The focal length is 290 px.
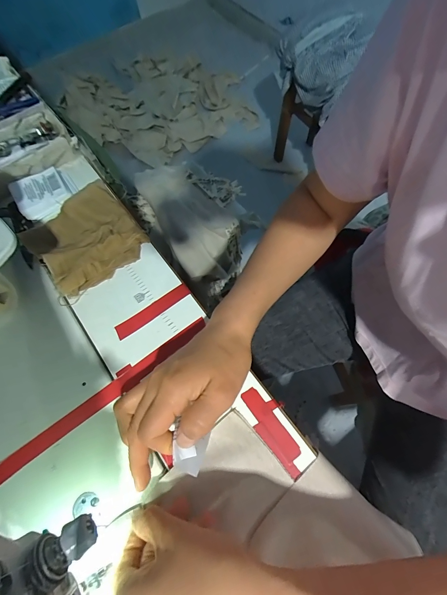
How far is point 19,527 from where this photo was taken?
0.824 ft

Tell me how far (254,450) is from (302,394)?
788 mm

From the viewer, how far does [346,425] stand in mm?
954

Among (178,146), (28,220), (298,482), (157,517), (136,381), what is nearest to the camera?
(157,517)

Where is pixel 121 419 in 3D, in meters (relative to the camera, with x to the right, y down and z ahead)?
(-0.090, 0.109, 0.254)

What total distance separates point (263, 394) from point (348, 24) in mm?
1314

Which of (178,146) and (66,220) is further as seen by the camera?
(178,146)

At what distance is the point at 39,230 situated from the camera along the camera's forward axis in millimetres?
360

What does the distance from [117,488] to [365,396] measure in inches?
19.77

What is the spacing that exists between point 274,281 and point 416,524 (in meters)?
0.372

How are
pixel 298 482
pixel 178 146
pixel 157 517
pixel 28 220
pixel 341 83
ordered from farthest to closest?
pixel 178 146 → pixel 341 83 → pixel 28 220 → pixel 298 482 → pixel 157 517

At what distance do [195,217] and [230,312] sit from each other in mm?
496

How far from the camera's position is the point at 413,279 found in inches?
9.92

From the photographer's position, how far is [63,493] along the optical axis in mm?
263

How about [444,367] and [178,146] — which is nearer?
[444,367]

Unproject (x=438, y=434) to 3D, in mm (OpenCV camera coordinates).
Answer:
(327, 209, 434)

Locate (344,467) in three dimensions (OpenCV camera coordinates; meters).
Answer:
(0.378, 0.533, 0.895)

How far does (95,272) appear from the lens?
0.339m

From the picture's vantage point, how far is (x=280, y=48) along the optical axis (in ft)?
3.522

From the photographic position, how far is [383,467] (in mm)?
442

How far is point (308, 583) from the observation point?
0.576 ft

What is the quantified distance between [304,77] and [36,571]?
128.8cm
